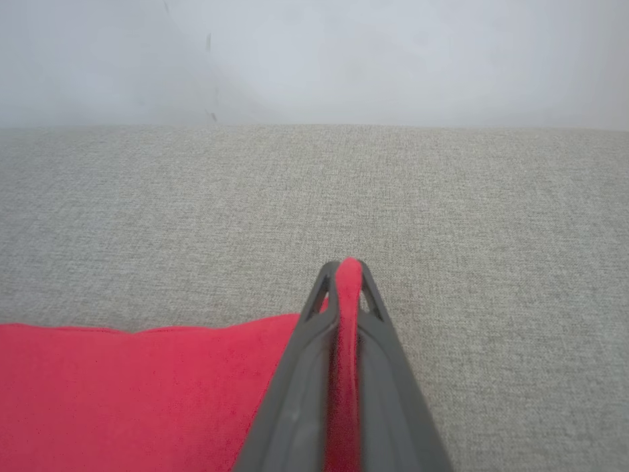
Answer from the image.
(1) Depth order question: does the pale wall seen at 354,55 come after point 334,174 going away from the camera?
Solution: Yes
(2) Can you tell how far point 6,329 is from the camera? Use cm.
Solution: 15.4 centimetres
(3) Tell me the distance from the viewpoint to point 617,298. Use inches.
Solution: 5.0 inches
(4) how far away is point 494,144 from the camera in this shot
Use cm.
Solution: 21.5 centimetres
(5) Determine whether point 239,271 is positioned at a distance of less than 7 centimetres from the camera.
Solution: No
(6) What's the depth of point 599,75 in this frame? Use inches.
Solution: 12.8 inches
